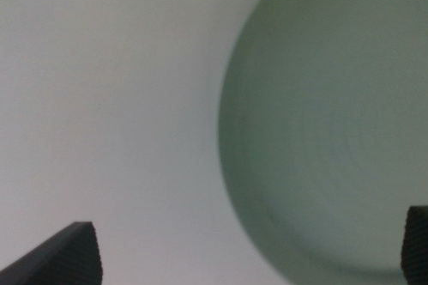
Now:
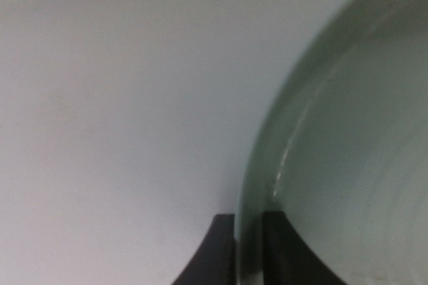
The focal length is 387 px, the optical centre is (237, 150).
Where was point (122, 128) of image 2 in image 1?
[187, 95]
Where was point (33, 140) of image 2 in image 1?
[130, 99]
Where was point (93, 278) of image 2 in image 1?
[151, 199]
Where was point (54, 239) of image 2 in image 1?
[130, 169]
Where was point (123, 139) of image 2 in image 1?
[187, 102]
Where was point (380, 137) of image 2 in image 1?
[344, 113]
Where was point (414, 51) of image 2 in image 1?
[365, 61]
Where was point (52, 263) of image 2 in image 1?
[125, 186]
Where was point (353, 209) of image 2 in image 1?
[327, 159]
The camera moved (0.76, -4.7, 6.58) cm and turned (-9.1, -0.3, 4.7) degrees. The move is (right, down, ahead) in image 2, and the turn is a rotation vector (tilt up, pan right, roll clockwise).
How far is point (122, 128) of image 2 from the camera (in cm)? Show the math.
Same point in image 1: (187, 95)
Lens distortion: small
Corrected for the turn = (187, 95) rotated by (9.1, 0.3, -4.7) degrees = (180, 35)
Disparity in y = 35 - 128 = -93 px
Pixels from centre = 35 - 150 = -115 px
Depth = (focal length * move down - pixels from centre * move ahead) / disparity = (387 * (-4.7) - (-115) * 6.58) / (-93) = (-1818.9 - (-756.7)) / (-93) = -1062.2 / (-93) = 11.4 cm
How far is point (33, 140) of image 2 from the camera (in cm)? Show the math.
Same point in image 1: (130, 99)
Lens distortion: small
Corrected for the turn = (130, 99) rotated by (9.1, 0.3, -4.7) degrees = (122, 44)
Disparity in y = 44 - 140 = -96 px
Pixels from centre = 44 - 150 = -106 px
Depth = (focal length * move down - pixels from centre * move ahead) / disparity = (387 * (-4.7) - (-106) * 6.58) / (-96) = (-1818.9 - (-697.48)) / (-96) = -1121.42 / (-96) = 11.7 cm
